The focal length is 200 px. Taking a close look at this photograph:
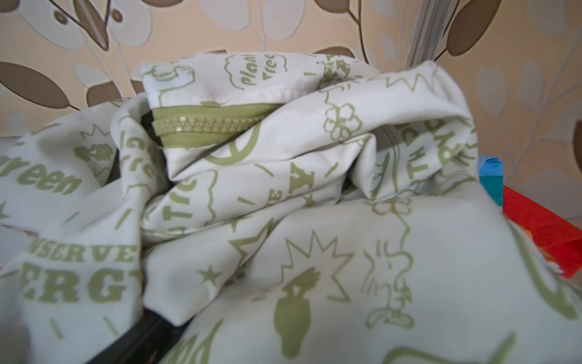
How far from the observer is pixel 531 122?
0.839ft

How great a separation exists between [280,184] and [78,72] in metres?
0.532

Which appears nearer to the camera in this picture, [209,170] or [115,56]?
[209,170]

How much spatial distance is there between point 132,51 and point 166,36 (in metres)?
0.070

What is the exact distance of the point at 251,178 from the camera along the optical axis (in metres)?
0.074

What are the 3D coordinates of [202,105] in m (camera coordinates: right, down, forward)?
(-0.037, -0.026, 0.080)

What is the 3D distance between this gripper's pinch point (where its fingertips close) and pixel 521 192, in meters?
0.352

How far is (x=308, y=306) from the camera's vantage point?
0.054m

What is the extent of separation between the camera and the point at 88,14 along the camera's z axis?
335mm

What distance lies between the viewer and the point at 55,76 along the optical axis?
1.234 feet

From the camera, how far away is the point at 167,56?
0.379 meters

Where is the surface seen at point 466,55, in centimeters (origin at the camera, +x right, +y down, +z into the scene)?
(27.8, -18.5, 33.3)

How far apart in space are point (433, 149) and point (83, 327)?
0.132 metres

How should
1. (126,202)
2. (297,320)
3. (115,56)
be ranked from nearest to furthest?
(297,320)
(126,202)
(115,56)

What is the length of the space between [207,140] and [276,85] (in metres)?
0.037

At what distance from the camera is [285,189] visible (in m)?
0.077

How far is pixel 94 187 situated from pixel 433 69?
0.520 ft

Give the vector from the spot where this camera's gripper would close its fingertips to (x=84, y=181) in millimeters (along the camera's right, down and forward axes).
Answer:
(-100, -48, 3)

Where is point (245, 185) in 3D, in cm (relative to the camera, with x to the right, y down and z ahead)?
(-1.8, 0.3, 7.3)

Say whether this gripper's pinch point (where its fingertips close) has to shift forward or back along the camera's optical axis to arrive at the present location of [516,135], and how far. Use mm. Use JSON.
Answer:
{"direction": "forward", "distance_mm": 179}

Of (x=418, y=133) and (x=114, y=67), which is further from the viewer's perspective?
(x=114, y=67)

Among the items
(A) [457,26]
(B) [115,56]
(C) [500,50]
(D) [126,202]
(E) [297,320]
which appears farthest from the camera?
(B) [115,56]

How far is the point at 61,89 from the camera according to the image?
0.388 m

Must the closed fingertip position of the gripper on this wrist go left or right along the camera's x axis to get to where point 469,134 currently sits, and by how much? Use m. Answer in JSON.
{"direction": "right", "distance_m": 0.070}

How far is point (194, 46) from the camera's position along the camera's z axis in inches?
14.76

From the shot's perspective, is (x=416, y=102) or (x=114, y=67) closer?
(x=416, y=102)

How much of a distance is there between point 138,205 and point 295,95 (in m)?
0.074
